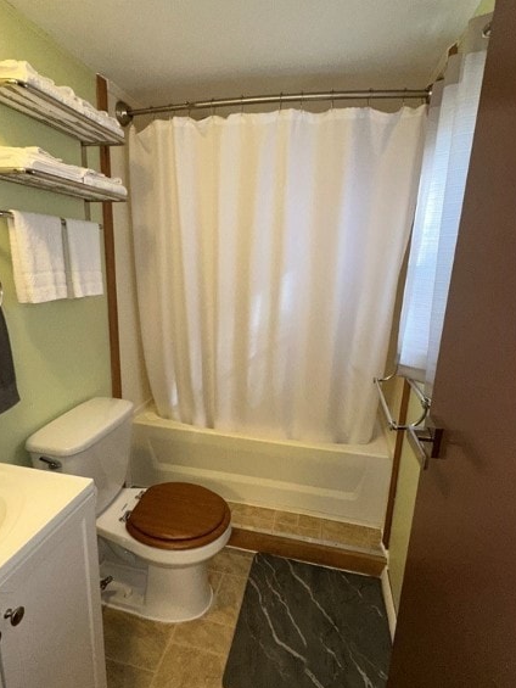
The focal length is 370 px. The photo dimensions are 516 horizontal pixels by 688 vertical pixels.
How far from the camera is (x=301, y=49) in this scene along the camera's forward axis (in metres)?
1.46

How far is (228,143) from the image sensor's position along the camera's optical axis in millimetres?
1755

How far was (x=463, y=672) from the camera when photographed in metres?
0.65

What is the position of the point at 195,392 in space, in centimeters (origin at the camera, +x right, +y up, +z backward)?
(-36, -28, -207)

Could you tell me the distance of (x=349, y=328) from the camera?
1.89m

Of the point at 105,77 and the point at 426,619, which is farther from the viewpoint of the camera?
the point at 105,77

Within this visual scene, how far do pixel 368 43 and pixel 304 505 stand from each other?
2.14 meters

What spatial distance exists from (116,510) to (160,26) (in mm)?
1879

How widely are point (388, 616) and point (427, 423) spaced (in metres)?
1.22

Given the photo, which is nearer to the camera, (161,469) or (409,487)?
(409,487)

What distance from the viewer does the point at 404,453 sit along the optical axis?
169 centimetres

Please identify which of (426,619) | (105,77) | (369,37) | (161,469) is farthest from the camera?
(161,469)

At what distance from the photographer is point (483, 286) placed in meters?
0.66

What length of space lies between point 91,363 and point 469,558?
158cm

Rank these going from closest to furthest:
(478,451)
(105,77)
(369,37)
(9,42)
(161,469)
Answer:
(478,451)
(9,42)
(369,37)
(105,77)
(161,469)

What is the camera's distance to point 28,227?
1.14 meters

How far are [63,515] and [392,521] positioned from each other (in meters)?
1.51

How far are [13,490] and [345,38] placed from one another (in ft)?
6.10

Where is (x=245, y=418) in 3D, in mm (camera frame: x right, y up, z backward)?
(-79, -420, -2088)

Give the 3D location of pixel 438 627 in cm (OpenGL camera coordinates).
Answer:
(36, -57, -76)

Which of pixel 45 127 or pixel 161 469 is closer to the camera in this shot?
pixel 45 127

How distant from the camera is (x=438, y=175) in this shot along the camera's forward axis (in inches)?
46.2

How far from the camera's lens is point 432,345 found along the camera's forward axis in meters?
1.06
